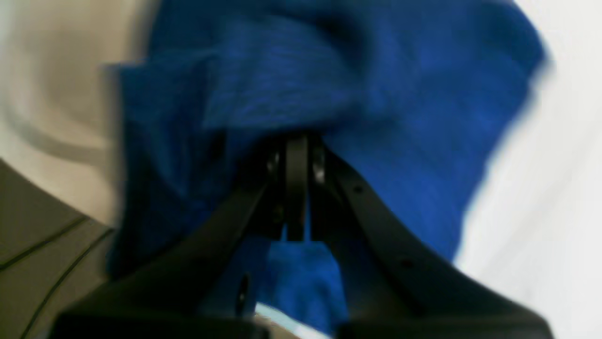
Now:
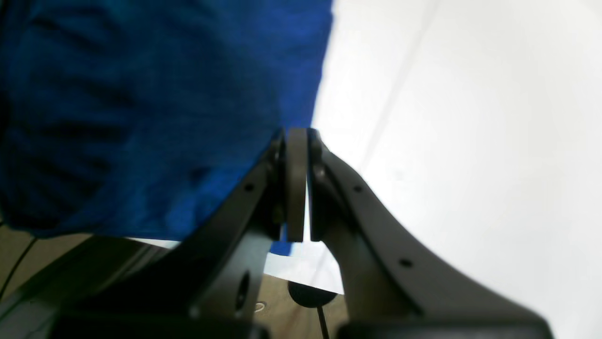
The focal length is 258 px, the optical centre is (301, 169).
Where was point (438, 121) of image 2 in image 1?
[585, 236]
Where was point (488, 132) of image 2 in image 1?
out of view
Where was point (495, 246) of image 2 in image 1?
out of view
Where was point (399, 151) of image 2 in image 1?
[527, 260]
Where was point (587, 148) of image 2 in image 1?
out of view
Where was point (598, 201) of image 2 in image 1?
out of view
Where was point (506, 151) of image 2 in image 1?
out of view
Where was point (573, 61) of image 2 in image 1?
out of view
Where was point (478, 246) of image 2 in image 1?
out of view
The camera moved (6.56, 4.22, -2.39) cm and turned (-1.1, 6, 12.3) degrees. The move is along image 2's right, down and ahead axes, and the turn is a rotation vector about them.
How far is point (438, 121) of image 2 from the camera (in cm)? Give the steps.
Match in image 1: (585, 236)
Lens distortion: too large to triangulate
Depth ≈ 21.8 cm
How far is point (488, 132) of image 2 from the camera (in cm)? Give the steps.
Match in image 1: out of view, so can't triangulate
Depth ≈ 22.6 cm
